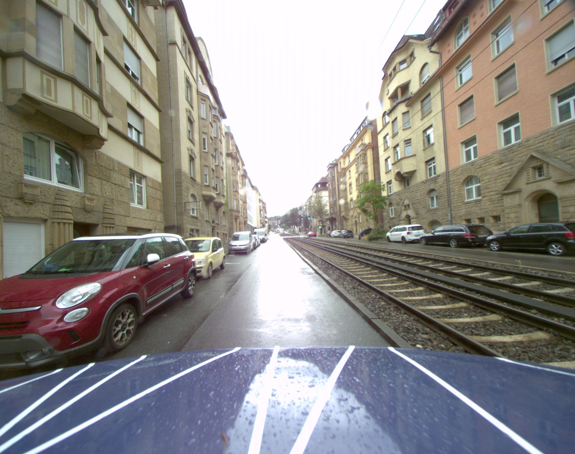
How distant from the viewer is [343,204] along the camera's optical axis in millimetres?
51667

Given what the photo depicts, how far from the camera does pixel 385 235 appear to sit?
26.6 meters

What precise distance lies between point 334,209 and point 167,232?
48719 mm

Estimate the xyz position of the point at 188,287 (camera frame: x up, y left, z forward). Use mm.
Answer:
(-1544, 2523, 5449)

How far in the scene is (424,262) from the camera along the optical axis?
10430 mm

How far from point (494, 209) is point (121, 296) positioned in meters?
22.8

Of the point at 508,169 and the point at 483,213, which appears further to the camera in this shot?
the point at 483,213

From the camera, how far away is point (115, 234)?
905 centimetres

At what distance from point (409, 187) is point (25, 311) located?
31203 mm

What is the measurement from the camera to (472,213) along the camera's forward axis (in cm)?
1912

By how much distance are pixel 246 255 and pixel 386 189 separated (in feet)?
68.0

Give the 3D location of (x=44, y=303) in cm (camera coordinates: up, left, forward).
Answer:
(-89, 283, 241)

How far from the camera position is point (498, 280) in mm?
6982

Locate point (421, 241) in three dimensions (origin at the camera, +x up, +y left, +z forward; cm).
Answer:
(-118, -1050, 1797)

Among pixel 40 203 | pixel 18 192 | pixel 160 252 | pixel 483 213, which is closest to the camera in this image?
pixel 160 252

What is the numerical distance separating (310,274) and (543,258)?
10.2 metres

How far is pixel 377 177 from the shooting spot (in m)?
37.8

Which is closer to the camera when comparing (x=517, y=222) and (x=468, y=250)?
(x=468, y=250)

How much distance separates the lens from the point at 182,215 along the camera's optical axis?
16.0 meters

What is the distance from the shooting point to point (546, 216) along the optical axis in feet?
48.0

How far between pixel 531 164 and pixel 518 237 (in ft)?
22.0

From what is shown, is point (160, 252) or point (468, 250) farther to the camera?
point (468, 250)

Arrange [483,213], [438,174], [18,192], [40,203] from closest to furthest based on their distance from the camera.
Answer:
[18,192] < [40,203] < [483,213] < [438,174]
